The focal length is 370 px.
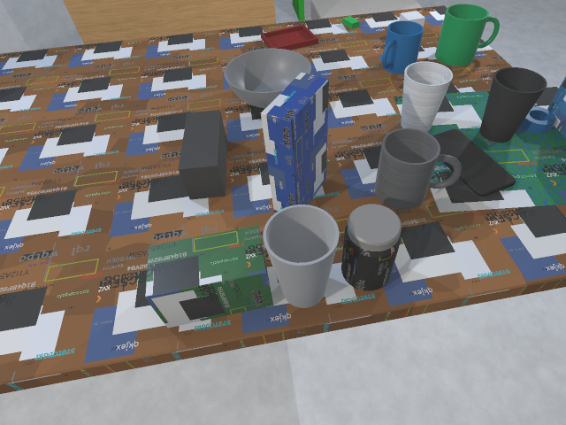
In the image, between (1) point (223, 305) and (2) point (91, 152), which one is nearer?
(1) point (223, 305)

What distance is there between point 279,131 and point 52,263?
357mm

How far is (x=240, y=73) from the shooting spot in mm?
741

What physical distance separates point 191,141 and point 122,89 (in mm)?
342

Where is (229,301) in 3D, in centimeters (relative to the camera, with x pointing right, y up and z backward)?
(-6.0, -10.0, -41.7)

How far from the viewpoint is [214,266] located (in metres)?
0.397

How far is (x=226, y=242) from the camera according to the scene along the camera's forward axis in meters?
0.417

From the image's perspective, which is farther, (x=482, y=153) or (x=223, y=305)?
(x=482, y=153)

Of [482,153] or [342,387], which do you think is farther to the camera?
[342,387]

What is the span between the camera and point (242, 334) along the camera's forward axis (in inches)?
16.75

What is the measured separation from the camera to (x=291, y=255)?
44.6 centimetres

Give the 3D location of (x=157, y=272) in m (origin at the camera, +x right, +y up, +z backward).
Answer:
(-0.133, -0.063, -0.397)

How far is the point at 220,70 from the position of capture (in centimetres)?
82.2

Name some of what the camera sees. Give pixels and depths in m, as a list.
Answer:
- mug (401,45): 0.724 m
- jar (370,246): 0.377 m
- box (297,141): 0.431 m

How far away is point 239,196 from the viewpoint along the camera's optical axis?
0.568 meters

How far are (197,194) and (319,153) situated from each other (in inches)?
7.64

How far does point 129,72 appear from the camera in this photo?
84.0 cm

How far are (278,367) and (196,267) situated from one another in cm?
81.1
